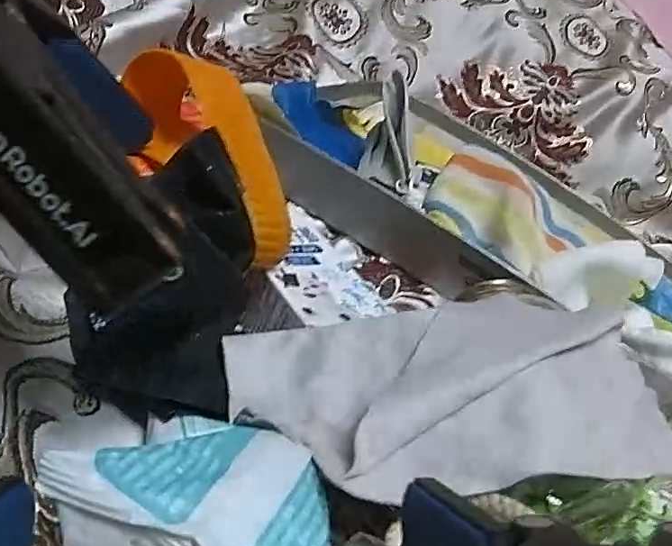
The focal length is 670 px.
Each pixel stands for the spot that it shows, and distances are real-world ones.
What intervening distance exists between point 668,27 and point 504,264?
86.0cm

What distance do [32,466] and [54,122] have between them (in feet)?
0.335

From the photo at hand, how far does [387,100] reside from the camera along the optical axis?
1.439ft

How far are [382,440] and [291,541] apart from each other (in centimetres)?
6.2

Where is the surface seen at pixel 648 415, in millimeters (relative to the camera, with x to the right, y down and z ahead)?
(111, 47, 212)

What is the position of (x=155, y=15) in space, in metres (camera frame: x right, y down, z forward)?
(-0.118, -0.180, 0.428)

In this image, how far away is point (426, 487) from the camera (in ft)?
0.411

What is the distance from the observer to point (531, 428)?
19.4cm

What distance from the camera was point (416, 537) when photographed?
0.124m

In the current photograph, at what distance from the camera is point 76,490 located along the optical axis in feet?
0.434

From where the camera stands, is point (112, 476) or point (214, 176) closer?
point (112, 476)

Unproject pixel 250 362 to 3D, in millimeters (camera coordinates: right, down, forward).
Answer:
(-29, 30, 223)

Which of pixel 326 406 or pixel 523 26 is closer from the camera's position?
pixel 326 406

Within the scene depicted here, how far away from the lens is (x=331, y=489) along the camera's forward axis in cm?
18.7

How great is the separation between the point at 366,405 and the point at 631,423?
0.092 meters

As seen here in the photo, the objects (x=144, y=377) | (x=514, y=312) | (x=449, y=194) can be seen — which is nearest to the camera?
(x=144, y=377)

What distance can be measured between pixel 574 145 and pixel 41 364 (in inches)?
22.77

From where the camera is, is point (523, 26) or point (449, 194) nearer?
point (449, 194)

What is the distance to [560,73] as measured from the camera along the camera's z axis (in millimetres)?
663

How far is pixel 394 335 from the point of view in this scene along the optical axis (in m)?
0.231

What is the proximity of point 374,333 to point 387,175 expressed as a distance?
21.5 cm

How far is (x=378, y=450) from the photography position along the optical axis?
195 mm

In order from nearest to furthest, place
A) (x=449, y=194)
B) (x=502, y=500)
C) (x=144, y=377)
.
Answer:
(x=502, y=500) < (x=144, y=377) < (x=449, y=194)
